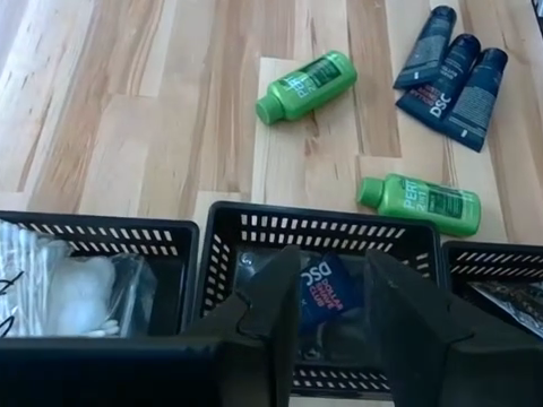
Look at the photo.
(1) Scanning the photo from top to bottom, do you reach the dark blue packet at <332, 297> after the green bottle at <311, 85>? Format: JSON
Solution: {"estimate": "yes"}
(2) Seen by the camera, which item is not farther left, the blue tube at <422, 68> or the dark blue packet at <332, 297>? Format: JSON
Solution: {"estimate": "the blue tube"}
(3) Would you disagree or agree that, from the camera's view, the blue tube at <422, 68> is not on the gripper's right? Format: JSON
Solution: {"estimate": "disagree"}
